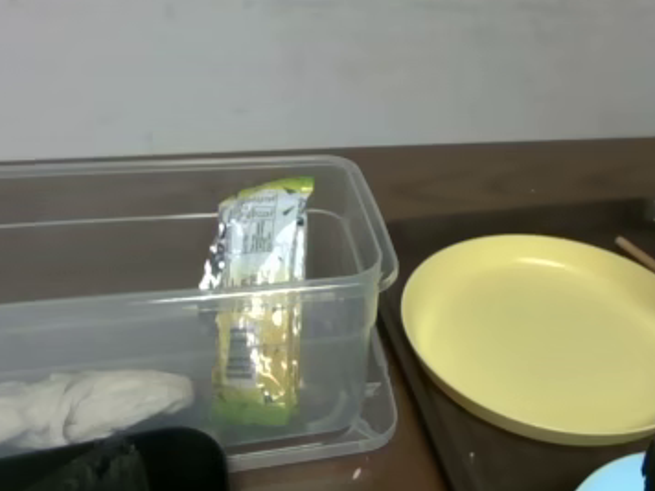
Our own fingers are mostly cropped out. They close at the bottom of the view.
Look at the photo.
To grab the plate @ <562, 341>, do I steer left or right? Tell me briefly. -> Right, as far as I can tell.
